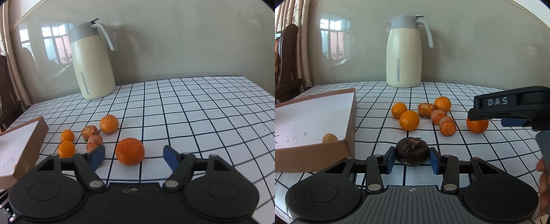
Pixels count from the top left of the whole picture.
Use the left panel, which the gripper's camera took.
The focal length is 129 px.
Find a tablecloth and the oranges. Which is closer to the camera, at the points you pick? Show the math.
Tablecloth: at (189, 120), depth ≈ 24.5 cm
Oranges: at (130, 151), depth ≈ 17.0 cm
Depths: 17.0 < 24.5
Closer to the camera: oranges
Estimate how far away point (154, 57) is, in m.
0.46
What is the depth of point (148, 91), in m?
0.40
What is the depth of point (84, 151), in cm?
22.3
